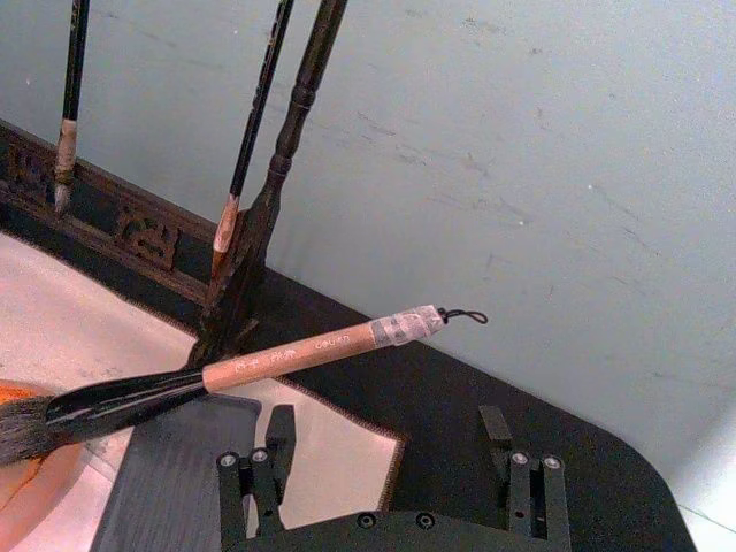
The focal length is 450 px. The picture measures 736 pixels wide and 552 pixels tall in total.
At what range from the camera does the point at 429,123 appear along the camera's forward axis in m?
0.406

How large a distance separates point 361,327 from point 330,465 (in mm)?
132

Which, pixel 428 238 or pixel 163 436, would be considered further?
pixel 428 238

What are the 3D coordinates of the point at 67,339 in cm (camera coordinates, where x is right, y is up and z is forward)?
(-20.5, -4.4, 30.8)

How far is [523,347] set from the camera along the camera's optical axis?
1.497ft

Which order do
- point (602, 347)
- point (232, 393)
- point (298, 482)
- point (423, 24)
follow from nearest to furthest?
point (298, 482) → point (232, 393) → point (423, 24) → point (602, 347)

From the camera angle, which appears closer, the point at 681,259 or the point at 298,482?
the point at 298,482

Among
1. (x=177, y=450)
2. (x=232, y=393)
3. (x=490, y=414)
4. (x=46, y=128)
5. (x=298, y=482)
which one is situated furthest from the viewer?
(x=46, y=128)

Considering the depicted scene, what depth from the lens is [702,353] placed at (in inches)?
16.17

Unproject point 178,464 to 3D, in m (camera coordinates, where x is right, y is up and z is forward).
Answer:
(-0.087, -0.088, 0.211)

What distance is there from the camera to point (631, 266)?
1.316 ft

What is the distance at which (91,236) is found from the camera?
321 millimetres

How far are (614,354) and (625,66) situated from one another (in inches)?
10.11

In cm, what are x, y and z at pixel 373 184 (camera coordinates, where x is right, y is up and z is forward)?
(0.8, 8.9, 44.0)

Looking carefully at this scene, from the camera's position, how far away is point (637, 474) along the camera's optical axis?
0.411 m

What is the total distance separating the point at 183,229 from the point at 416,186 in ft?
0.722

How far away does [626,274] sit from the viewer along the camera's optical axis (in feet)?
1.329

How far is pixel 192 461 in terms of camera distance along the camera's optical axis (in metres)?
0.213

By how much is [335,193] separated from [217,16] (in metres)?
0.198

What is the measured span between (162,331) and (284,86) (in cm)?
25.1

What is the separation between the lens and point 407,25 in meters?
0.383

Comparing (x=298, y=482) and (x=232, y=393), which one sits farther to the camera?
(x=232, y=393)

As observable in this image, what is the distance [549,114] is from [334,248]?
236 mm
